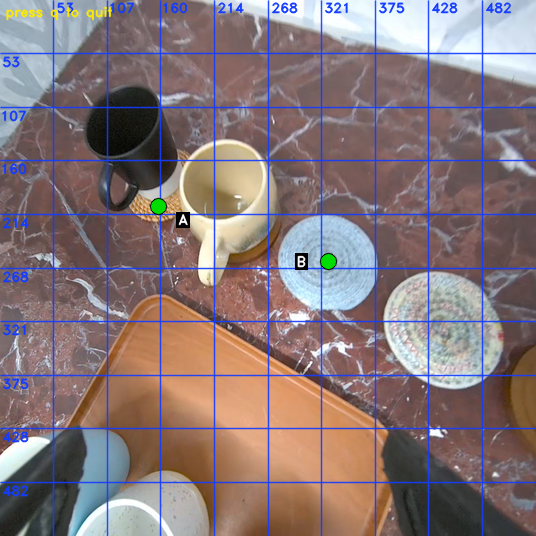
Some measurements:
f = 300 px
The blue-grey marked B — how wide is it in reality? 10.9 cm
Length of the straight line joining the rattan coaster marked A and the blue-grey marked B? approx 22.7 cm
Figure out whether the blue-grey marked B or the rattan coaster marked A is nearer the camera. It looks like the blue-grey is nearer.
